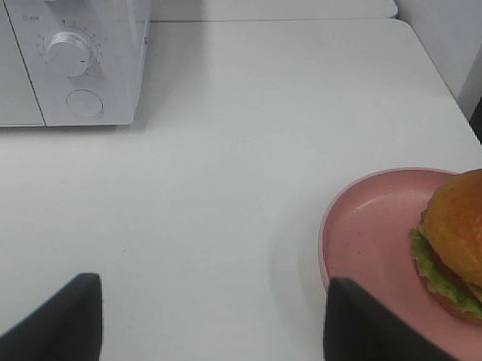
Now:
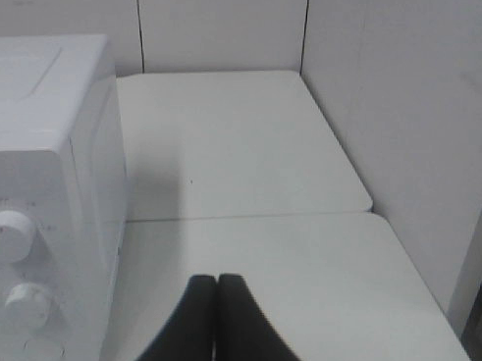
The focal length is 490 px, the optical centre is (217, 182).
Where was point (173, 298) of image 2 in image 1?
[198, 83]
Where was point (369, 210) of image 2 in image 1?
[393, 17]
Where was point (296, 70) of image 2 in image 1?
out of view
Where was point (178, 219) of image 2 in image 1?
[201, 21]
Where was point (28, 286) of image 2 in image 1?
[68, 34]
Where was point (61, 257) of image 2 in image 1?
[97, 3]
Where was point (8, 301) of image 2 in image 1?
[50, 46]
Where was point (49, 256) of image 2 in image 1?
[86, 1]
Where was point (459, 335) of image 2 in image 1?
[465, 124]
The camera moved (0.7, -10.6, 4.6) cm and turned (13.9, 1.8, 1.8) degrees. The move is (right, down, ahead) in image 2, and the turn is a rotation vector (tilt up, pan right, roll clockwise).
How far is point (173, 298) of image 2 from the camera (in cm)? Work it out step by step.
Same point in image 1: (198, 83)
Lens distortion: small
Without the rotation = (198, 83) rotated by (-13.9, -1.8, -1.8) degrees = (182, 204)
Disparity in y = 204 - 298 = -94 px
Pixels from centre = 204 - 182 = 22 px
Depth = (focal length * move down - pixels from centre * move ahead) / disparity = (490 * (-10.6) - 22 * 4.6) / (-94) = (-5194 - 101.2) / (-94) = -5295.2 / (-94) = 56.3 cm
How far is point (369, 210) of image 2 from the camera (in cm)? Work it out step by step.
Same point in image 1: (393, 17)
Lens distortion: small
Without the rotation = (393, 17) rotated by (-13.9, -1.8, -1.8) degrees = (364, 138)
Disparity in y = 138 - 210 = -72 px
Pixels from centre = 138 - 182 = -44 px
Depth = (focal length * move down - pixels from centre * move ahead) / disparity = (490 * (-10.6) - (-44) * 4.6) / (-72) = (-5194 - (-202.4)) / (-72) = -4991.6 / (-72) = 69.3 cm
